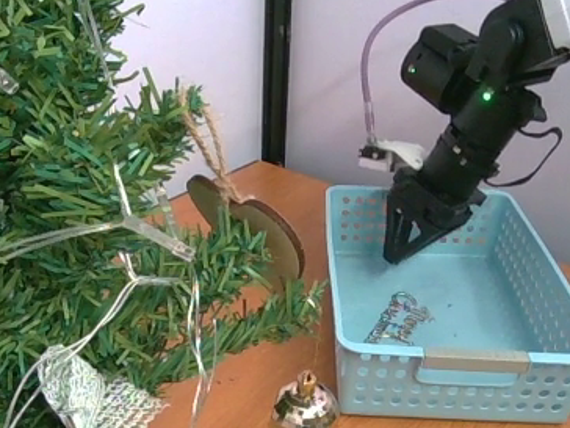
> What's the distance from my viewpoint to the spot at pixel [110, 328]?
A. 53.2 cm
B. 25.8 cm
B. 25.8 cm
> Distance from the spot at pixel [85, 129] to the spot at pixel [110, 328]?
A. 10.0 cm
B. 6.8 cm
A. 10.0 cm
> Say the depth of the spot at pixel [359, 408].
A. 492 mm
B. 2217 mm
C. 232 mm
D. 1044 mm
A. 492 mm
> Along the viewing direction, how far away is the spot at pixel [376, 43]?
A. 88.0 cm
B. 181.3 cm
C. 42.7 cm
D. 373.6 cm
A. 88.0 cm
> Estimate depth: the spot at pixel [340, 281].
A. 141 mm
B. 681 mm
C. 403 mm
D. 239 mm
B. 681 mm
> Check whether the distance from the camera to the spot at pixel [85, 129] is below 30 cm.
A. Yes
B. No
A. Yes
